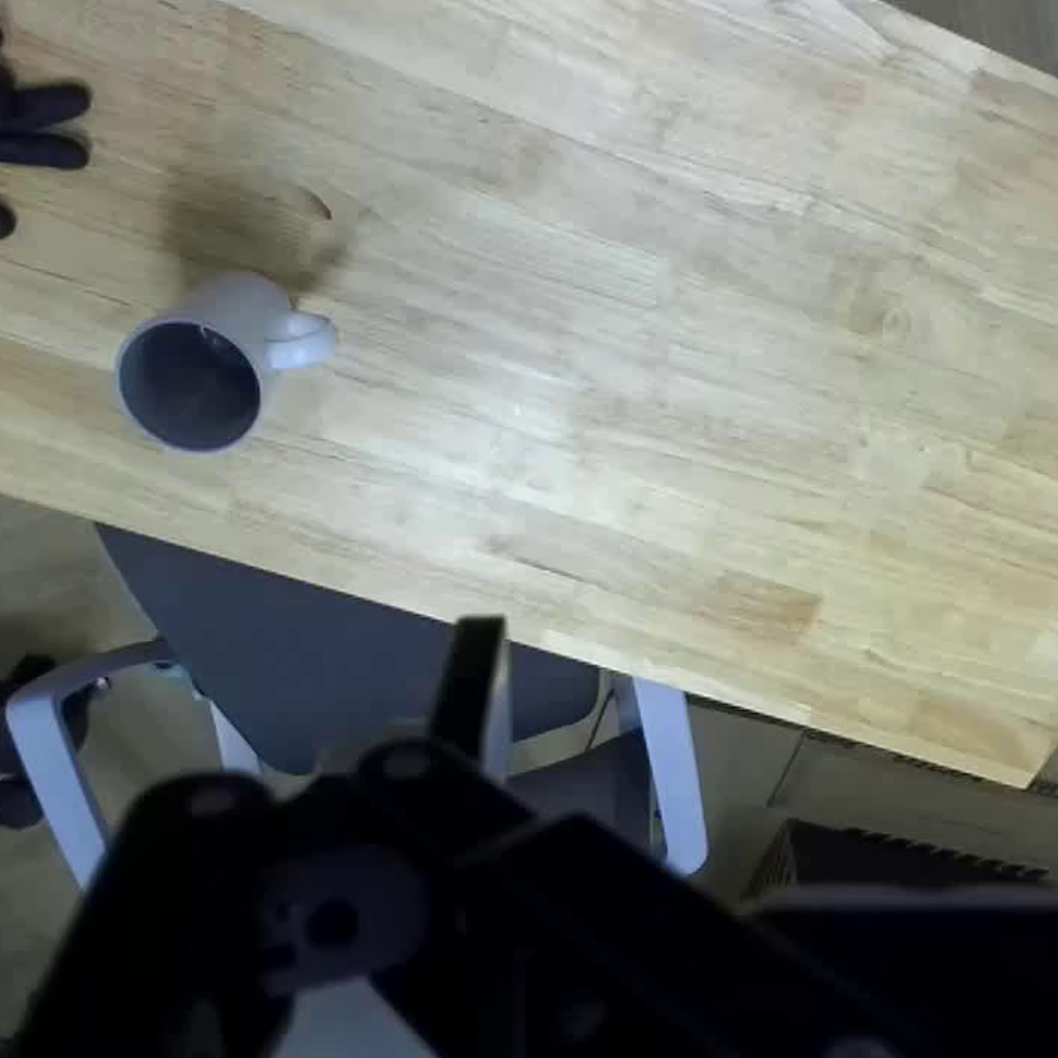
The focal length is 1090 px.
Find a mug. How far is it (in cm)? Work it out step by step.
Pixel: (189, 393)
Endpoints: (141, 428), (284, 292)
Span in pixels = √((284 − 141)² + (428 − 292)²) = 197 px
Real span ≈ 12.8 cm
Distance from the camera = focal length × real span / span in pixels = 1090 × 12.8 / 197 = 70.8 cm
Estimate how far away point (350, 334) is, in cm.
74.4
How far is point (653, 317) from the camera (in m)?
0.745
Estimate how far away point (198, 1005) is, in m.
0.084
